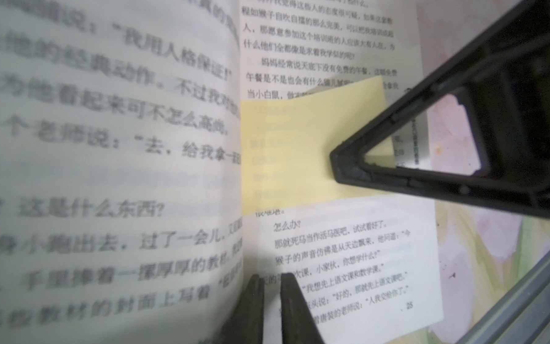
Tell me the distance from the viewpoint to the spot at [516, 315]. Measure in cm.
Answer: 17.8 cm.
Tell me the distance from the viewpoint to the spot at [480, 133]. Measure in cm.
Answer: 7.7 cm.
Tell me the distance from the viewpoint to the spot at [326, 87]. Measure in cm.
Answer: 11.8 cm.
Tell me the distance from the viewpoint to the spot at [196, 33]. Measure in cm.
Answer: 6.9 cm.
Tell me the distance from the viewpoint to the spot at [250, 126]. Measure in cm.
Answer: 10.2 cm.
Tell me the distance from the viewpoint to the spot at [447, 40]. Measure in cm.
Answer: 16.0 cm.
